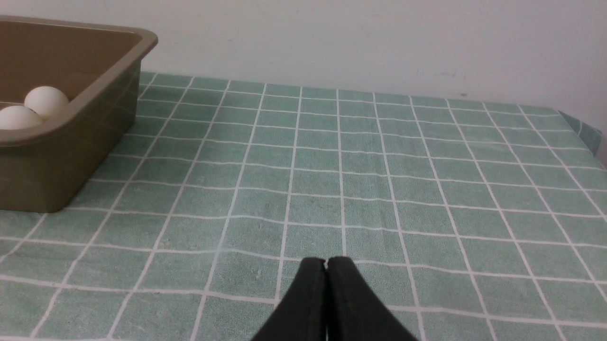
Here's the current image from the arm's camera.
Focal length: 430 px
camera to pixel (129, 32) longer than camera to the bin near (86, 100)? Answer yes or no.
yes
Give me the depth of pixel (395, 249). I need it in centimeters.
The camera is 34.6 cm from pixel (395, 249).
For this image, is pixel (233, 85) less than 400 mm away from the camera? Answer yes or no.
no
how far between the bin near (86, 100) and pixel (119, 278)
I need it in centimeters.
The distance is about 13.2 cm.
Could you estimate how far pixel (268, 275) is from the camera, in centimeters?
Approximately 31.6 cm.
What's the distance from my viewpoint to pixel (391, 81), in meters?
I'd estimate 0.581 m.
